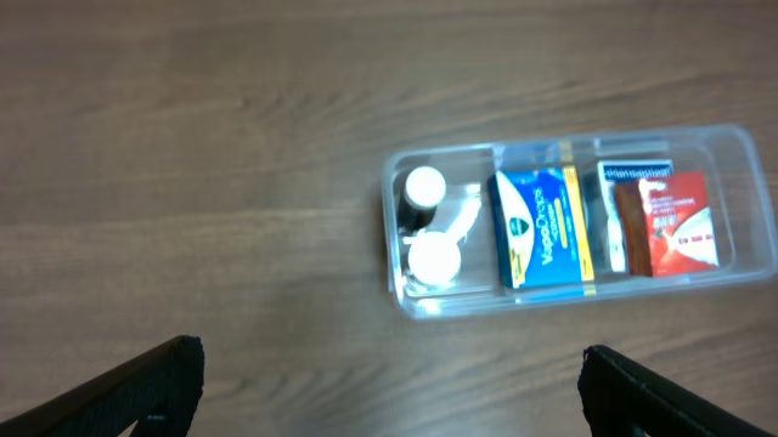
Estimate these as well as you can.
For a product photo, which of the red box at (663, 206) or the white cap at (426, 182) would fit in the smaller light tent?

the white cap

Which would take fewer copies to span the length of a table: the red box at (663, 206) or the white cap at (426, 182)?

the red box

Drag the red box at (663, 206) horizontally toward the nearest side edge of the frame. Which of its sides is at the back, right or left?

left

